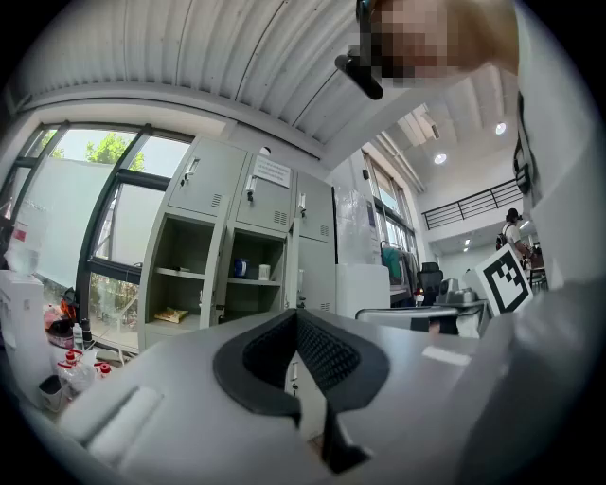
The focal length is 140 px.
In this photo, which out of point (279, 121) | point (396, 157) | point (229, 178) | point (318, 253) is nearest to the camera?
point (229, 178)

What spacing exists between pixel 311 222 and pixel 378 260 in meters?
1.694

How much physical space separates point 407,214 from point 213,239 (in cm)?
674.0

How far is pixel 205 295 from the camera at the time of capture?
0.877 feet

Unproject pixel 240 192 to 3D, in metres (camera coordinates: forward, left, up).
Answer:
(0.614, 0.283, 0.221)

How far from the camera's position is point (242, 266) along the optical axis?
23.41 inches

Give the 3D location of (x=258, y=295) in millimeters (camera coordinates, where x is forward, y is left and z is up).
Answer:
(928, 298, -378)

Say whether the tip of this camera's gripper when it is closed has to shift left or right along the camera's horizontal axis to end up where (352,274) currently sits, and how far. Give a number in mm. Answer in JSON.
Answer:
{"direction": "right", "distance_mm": 298}

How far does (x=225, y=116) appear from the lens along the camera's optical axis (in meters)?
1.133

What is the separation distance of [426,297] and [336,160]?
2.554m

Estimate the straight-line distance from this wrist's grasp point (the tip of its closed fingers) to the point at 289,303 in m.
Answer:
0.308

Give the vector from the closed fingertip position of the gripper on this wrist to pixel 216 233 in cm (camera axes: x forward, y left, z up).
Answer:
(20.1, 21.0, 7.0)

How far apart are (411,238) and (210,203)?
598.7 centimetres

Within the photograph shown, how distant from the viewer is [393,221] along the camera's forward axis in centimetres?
370.1

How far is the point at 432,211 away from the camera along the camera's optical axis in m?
4.870

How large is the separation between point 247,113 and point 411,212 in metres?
6.576

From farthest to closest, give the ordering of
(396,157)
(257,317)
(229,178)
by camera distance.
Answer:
1. (396,157)
2. (229,178)
3. (257,317)

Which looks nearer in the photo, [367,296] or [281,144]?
[367,296]

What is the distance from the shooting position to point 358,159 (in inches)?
102.94

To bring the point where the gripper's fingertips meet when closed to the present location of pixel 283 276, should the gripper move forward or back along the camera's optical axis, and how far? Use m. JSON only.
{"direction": "forward", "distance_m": 0.545}

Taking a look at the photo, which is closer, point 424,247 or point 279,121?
point 279,121

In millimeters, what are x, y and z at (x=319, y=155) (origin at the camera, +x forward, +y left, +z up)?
(1772, -249, 1155)

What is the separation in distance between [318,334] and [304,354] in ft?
0.096

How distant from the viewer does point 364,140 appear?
1.403m

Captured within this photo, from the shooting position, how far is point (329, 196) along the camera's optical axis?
96.0cm

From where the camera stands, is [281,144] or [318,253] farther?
[281,144]

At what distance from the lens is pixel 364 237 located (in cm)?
111.0
